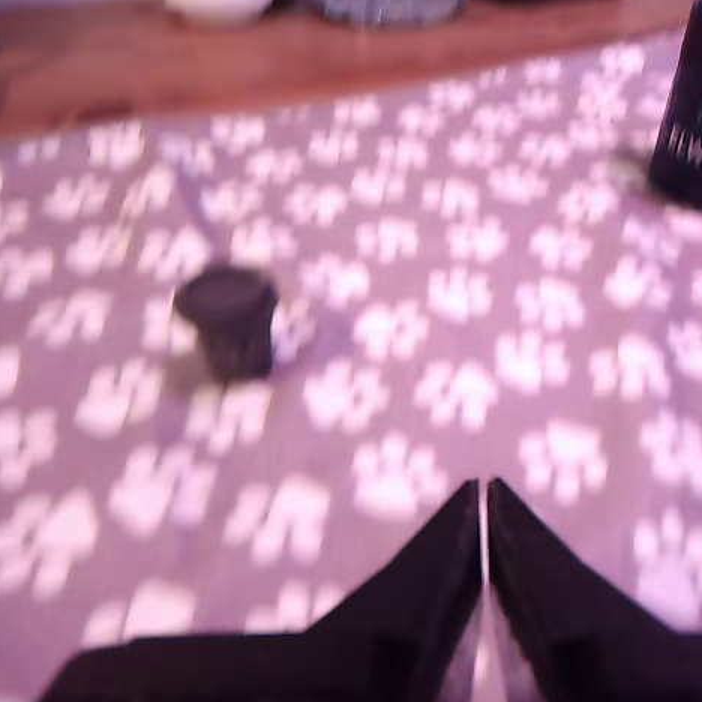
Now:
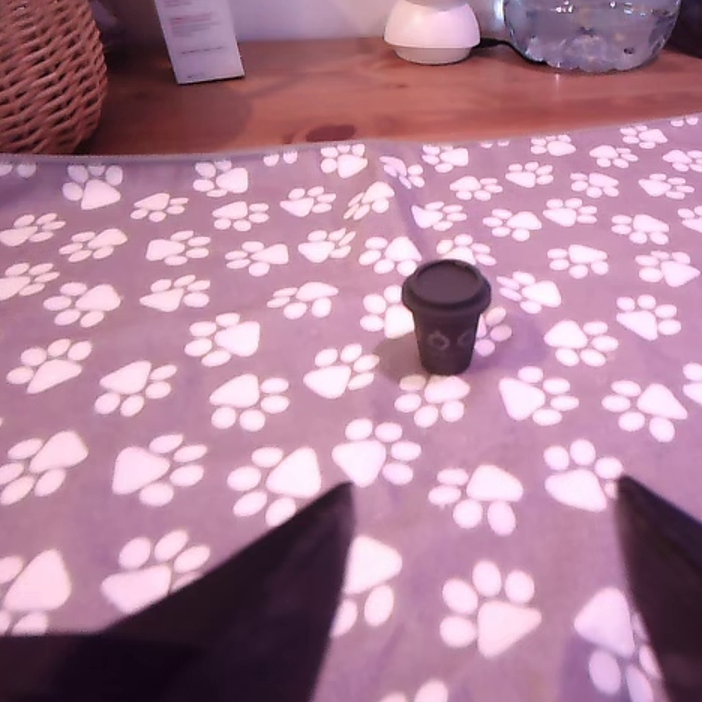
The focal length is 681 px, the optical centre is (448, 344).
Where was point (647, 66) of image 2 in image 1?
[455, 18]
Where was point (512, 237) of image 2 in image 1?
[315, 217]
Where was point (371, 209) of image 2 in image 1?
[150, 198]
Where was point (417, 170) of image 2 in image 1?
[206, 146]
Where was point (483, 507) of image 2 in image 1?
[286, 532]
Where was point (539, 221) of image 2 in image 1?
[344, 197]
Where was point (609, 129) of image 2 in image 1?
[417, 89]
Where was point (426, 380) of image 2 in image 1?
[220, 395]
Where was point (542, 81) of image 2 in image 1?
[345, 39]
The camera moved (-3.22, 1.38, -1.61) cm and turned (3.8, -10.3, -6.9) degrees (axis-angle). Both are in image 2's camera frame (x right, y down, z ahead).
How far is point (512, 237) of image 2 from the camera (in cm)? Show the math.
Match in image 1: (315, 217)
Lens distortion: small
With the camera's turn undone = (315, 217) rotated by (-3.8, 10.3, 6.9) degrees = (453, 258)
Disparity in x = 453 - 512 = -59 px
Pixels from centre = 453 - 448 = 5 px
Depth = (focal length * move right - pixels from centre * move ahead) / disparity = (681 * (-3.22) - 5 * (-1.61)) / (-59) = (-2192.82 - (-8.05)) / (-59) = -2184.77 / (-59) = 37.0 cm
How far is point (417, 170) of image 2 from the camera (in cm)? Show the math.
Match in image 1: (206, 146)
Lens distortion: small
With the camera's turn undone = (206, 146) rotated by (-3.8, 10.3, 6.9) degrees = (361, 183)
Disparity in x = 361 - 417 = -56 px
Pixels from centre = 361 - 448 = -87 px
Depth = (focal length * move right - pixels from centre * move ahead) / disparity = (681 * (-3.22) - (-87) * (-1.61)) / (-56) = (-2192.82 - 140.07) / (-56) = -2332.89 / (-56) = 41.7 cm
